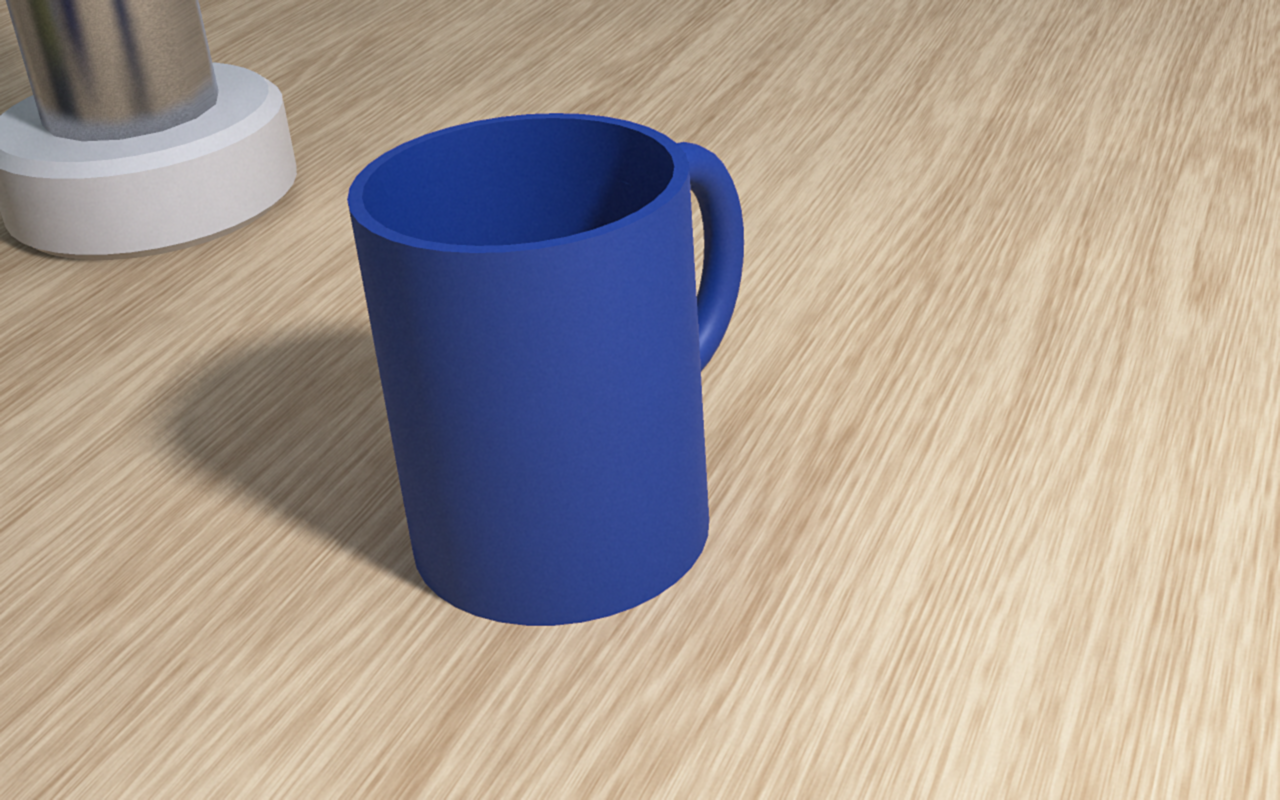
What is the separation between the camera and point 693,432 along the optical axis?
331 millimetres

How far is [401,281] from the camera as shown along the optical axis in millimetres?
295

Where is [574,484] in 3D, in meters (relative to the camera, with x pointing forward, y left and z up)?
(0.312, 0.013, -0.017)

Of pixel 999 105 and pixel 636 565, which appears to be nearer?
pixel 636 565

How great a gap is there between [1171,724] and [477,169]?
18.7cm

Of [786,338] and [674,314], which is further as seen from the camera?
[786,338]

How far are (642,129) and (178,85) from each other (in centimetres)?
23.7

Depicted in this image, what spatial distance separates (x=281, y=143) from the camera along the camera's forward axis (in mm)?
529

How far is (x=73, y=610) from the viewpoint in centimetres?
34.7

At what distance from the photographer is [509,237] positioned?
355mm

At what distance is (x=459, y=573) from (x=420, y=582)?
2.0 cm

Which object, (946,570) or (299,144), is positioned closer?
(946,570)

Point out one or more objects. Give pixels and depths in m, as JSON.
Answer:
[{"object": "mug", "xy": [548, 355], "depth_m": 0.296}]

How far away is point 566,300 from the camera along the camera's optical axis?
0.291 metres

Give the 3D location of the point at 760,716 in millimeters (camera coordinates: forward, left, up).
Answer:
(303, -24, -63)

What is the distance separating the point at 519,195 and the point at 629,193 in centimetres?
2.7

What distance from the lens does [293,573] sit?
1.159ft

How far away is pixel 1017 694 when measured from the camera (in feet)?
0.994
